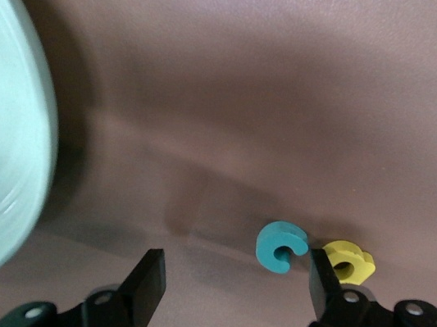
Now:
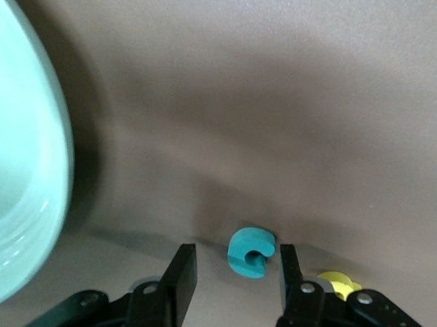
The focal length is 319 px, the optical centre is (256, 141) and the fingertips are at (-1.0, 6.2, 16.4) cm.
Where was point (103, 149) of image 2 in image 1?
[91, 139]
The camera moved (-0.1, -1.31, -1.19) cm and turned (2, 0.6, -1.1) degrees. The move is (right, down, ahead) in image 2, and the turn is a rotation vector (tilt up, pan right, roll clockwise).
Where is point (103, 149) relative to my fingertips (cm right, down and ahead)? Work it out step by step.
Match in image 1: (91, 139)
Lens distortion: small
With the camera's turn undone = (91, 139) rotated by (-2, -0.6, 1.1) degrees = (87, 147)
Disparity in x = 87 - 103 = -16 px
Pixels from centre = 87 - 256 = -169 px
Depth = (focal length × move right - pixels from centre × move ahead) / disparity = (319 × (-0.1) - (-169) × (-1.19)) / (-16) = (-31.9 - 201.11) / (-16) = -233.01 / (-16) = 14.6 cm
Right of the camera = (x - centre x) × depth / focal length = (103 - 256) × 14.6 / 319 = -7.0 cm
Down from the camera = (y - centre y) × depth / focal length = (149 - 141) × 14.6 / 319 = 0.4 cm
From the fingertips = (right, down, depth) - fingertips = (-7.0, 0.4, 14.6) - (-1.0, 6.2, 16.4) = (-6.0, -5.8, -1.8) cm
Is that point where the fingertips would close? no
